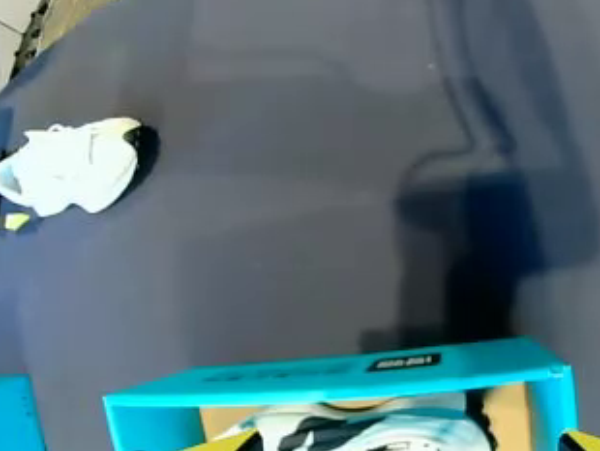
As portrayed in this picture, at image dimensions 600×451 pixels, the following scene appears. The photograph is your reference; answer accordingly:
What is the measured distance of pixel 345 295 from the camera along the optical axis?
0.39 metres

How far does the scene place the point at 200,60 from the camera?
51.0cm

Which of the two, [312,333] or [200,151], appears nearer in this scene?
[312,333]

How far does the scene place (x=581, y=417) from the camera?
28.6cm

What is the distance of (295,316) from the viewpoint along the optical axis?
405 millimetres

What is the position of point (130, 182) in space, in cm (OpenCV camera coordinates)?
(-23.2, -6.2, 52.0)

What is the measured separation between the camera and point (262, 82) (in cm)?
46.6

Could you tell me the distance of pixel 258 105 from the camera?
461 mm

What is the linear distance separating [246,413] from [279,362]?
2.87 inches

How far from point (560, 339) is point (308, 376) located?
9.12 inches

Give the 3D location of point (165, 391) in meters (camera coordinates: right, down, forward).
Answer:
(-0.118, 0.129, 0.308)

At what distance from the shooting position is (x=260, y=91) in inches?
18.27

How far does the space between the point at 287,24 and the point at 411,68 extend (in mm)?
173

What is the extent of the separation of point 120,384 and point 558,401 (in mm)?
509

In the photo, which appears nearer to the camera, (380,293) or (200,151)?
(380,293)

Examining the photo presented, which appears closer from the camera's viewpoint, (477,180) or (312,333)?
(477,180)

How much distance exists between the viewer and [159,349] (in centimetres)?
46.6

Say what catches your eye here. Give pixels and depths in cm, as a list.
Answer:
- table shoe (70,165): 47.6 cm
